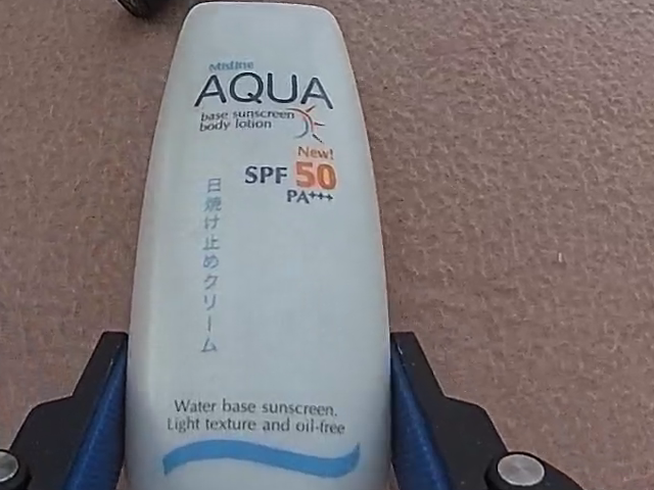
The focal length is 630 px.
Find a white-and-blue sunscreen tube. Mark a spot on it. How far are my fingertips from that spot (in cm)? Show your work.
Where the fingertips would meet: at (260, 360), depth ~ 12.9 cm
White-and-blue sunscreen tube: at (261, 294), depth ~ 10.4 cm
Forward = object depth - fingertip depth = 10.4 - 12.9 = -2.5 cm
Right of the fingertips ~ 0.0 cm
Down from the fingertips ~ -1.8 cm
Straight-line distance = sqrt(forward**2 + right**2 + down**2) = sqrt((-2.5)**2 + 0.0**2 + (-1.8)**2) = 3.1 cm
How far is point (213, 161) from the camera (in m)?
0.11
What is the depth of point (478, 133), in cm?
15.4
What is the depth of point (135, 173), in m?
0.16
